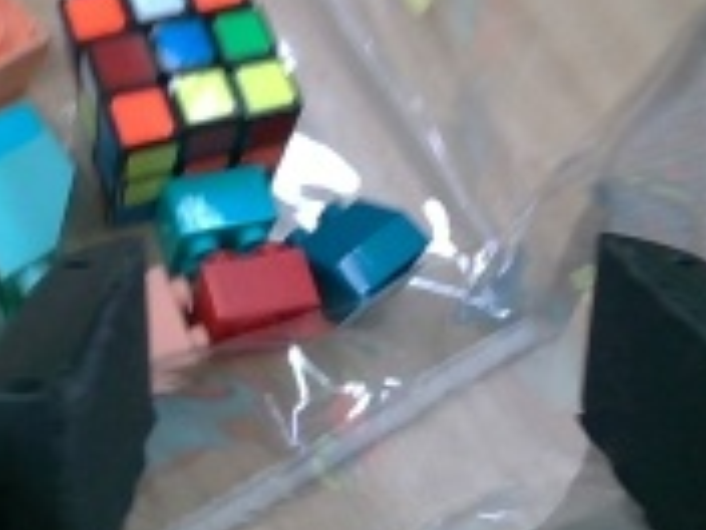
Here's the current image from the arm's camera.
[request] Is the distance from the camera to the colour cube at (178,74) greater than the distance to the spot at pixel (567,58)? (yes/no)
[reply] No
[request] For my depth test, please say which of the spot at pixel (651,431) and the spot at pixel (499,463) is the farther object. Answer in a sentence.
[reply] Comparing the spot at pixel (499,463) and the spot at pixel (651,431), the more distant object is the spot at pixel (499,463).
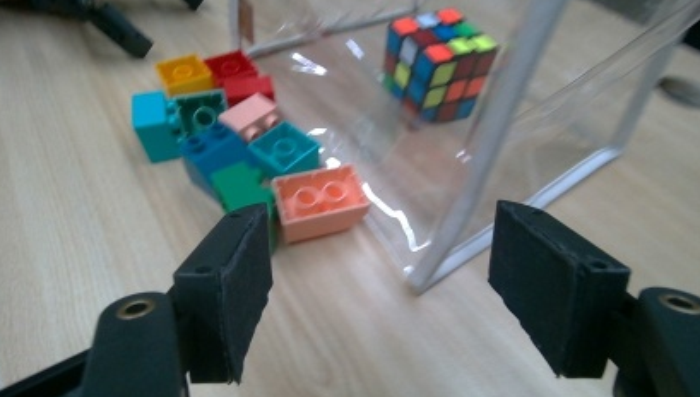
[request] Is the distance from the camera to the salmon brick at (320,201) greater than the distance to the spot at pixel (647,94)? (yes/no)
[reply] No
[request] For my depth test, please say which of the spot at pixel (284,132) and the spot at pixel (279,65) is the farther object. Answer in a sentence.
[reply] Comparing the spot at pixel (279,65) and the spot at pixel (284,132), the more distant object is the spot at pixel (279,65).
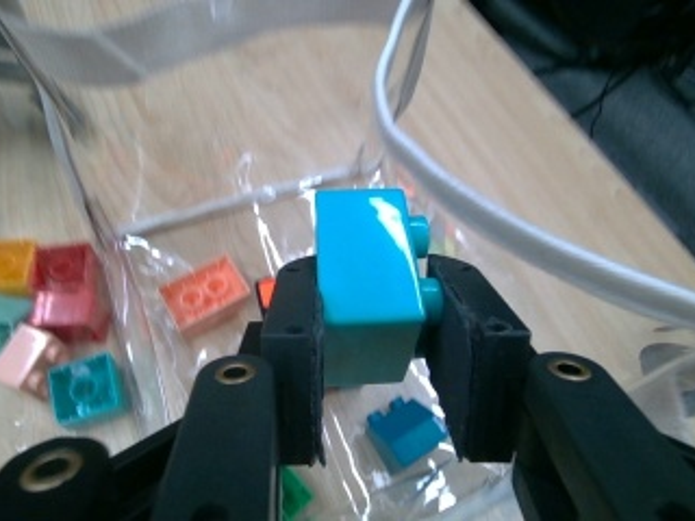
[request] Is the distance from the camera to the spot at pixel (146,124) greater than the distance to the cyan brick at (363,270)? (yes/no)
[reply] Yes
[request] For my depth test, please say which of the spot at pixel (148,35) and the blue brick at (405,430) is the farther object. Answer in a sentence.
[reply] Comparing the blue brick at (405,430) and the spot at pixel (148,35), the more distant object is the blue brick at (405,430).
